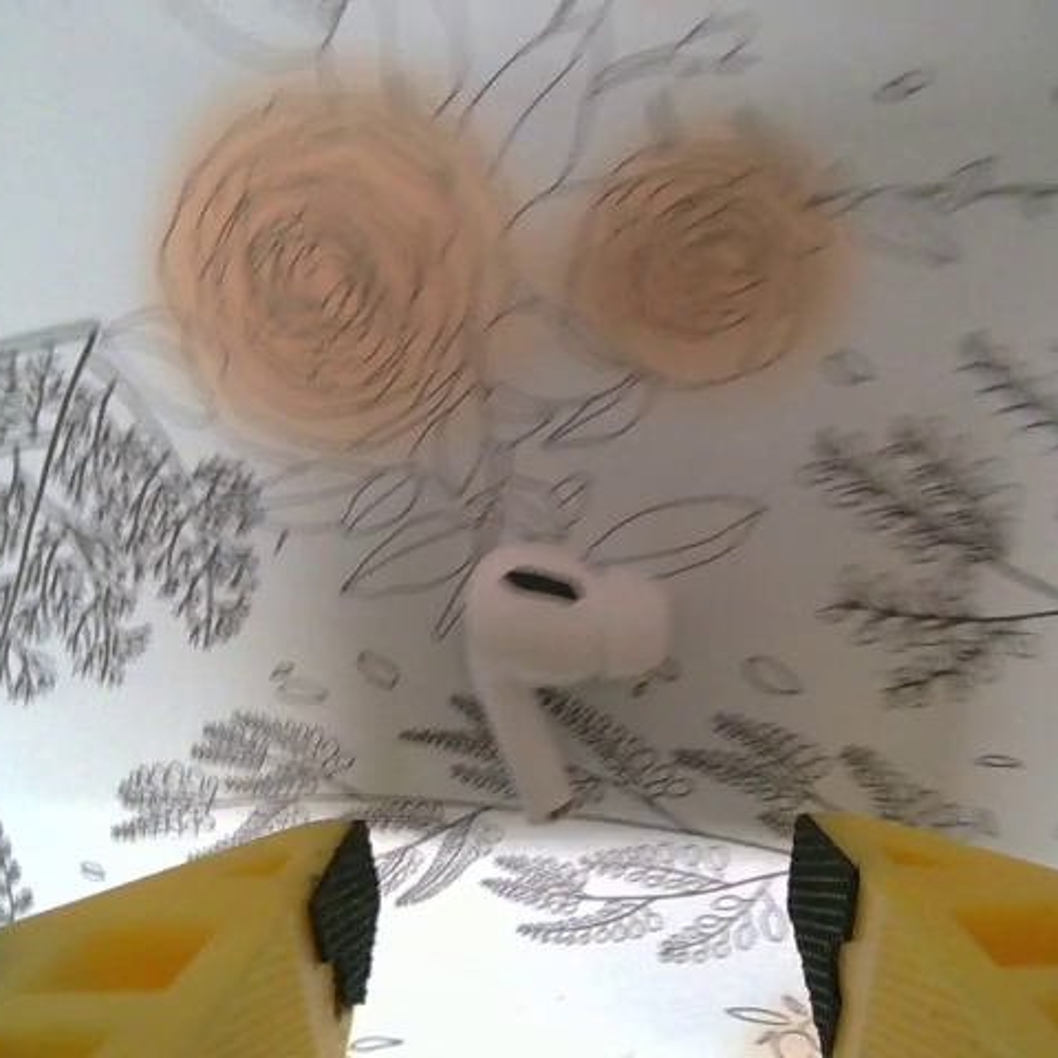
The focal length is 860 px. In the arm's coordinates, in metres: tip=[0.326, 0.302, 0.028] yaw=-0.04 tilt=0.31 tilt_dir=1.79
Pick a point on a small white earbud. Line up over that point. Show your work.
Small white earbud: pixel (552, 622)
Going straight down, the gripper lands at: (593, 800)
Gap right in the image ≈ -0.005 m
Gap up in the image ≈ 0.023 m
Image right, in the arm's axes = (cos(yaw), sin(yaw)) = (cos(-0.04), sin(-0.04)) = (0.999, -0.040)
Image up, in the arm's axes = (-sin(yaw), cos(yaw)) = (0.040, 0.999)
Move = gap right × image right + gap up × image up = -0.005 × (0.999, -0.040) + 0.023 × (0.040, 0.999) = (-0.004, 0.023) m
New position = tip + move = (0.326, 0.302) + (-0.004, 0.023) = (0.322, 0.325) m
Length of the move = √((-0.004)² + 0.023²) = 0.023 m
Lined up before the move (within 0.02 m)? 0.023 ≥ 0.02, so no
